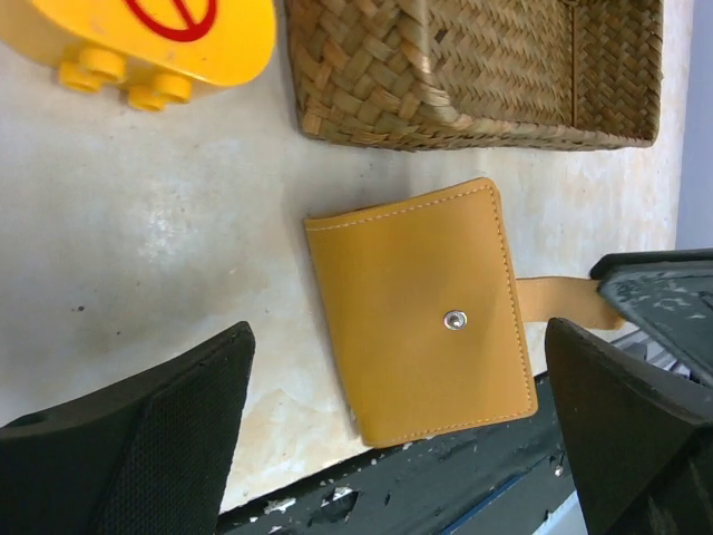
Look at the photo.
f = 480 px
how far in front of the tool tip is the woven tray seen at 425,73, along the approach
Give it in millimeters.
51

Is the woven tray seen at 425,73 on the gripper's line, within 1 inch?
No.

